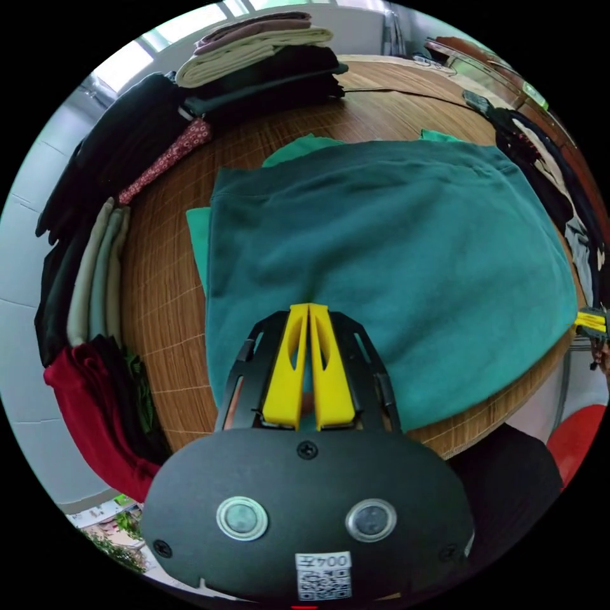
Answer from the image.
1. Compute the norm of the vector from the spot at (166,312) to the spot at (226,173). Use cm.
29 centimetres
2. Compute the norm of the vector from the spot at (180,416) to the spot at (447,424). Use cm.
47 centimetres
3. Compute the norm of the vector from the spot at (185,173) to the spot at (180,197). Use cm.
10 centimetres
